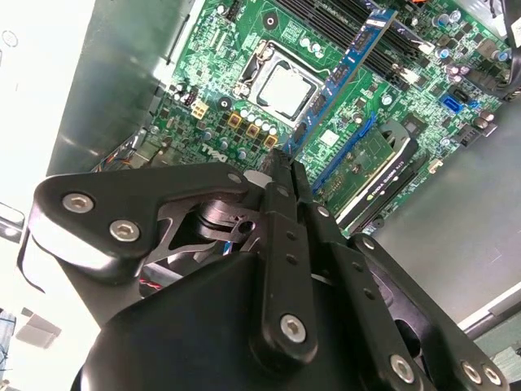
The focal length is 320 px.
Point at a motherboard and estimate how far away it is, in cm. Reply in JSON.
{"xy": [257, 60], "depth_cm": 25.7}
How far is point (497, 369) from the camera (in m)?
0.086
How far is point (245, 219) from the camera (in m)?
0.118
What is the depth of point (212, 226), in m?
0.114
